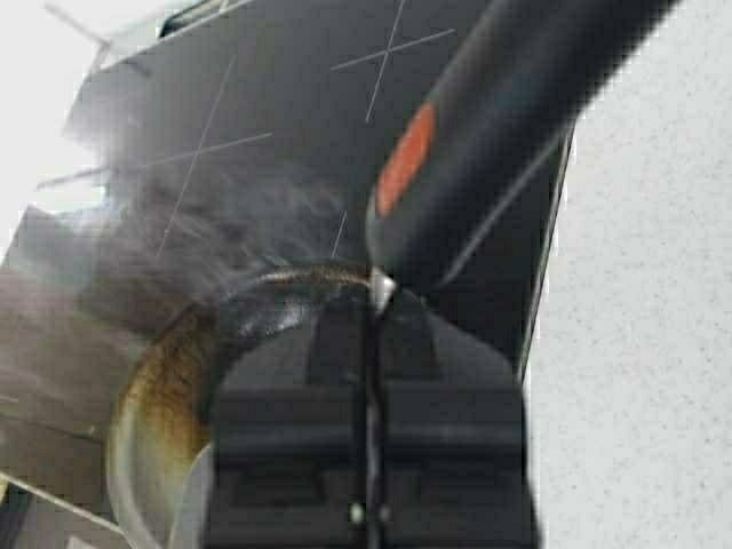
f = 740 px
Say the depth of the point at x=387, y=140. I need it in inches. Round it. ~18 inches
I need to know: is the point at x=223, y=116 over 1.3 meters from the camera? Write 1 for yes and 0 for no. 0
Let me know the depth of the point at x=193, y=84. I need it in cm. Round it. ~68 centimeters
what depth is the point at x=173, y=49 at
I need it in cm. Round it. ~74 centimeters
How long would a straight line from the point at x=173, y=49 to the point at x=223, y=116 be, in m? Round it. ~0.17 meters
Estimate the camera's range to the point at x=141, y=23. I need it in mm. ~828 millimeters
